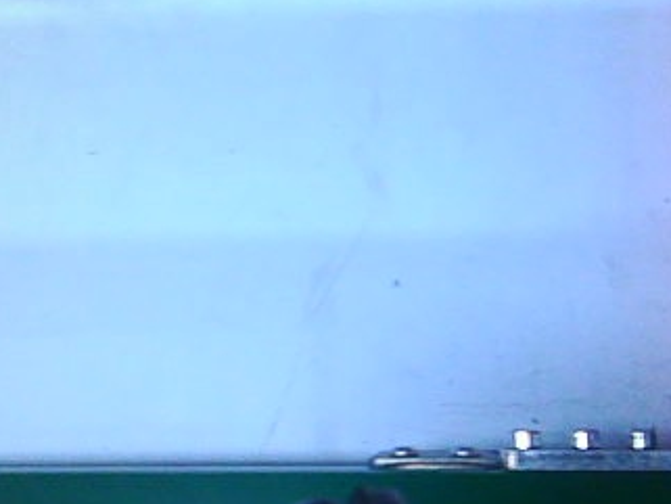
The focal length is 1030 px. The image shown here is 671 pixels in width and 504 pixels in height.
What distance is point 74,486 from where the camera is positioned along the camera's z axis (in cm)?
25.4

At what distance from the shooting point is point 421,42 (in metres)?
0.34

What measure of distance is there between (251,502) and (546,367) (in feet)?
0.37

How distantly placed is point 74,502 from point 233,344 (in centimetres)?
8.7

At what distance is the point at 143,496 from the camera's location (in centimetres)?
25.2

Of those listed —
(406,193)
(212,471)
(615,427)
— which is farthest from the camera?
(406,193)

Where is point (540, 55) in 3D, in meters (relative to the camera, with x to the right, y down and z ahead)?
(0.067, -0.064, 0.339)

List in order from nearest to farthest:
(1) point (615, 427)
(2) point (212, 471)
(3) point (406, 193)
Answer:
(2) point (212, 471) → (1) point (615, 427) → (3) point (406, 193)

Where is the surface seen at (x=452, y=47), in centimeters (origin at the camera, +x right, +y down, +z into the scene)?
(3.8, -6.7, 34.2)

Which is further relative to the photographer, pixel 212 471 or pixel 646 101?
pixel 646 101

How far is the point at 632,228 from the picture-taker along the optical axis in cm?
32.4

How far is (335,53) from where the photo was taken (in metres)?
0.34

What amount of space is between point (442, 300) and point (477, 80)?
7.3 cm

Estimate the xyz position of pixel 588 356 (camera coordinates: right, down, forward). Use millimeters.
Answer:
(78, 32, 317)

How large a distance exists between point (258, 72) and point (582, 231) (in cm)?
11.8

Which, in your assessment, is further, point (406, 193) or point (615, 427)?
point (406, 193)

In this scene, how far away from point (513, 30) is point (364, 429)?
0.455ft

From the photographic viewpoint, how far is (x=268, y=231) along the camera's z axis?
0.33 meters

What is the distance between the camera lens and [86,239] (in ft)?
1.10

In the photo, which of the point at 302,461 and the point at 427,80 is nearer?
the point at 302,461

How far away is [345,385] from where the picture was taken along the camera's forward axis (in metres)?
0.32

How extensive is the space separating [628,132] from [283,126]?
0.364ft

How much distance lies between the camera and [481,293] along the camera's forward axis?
324mm
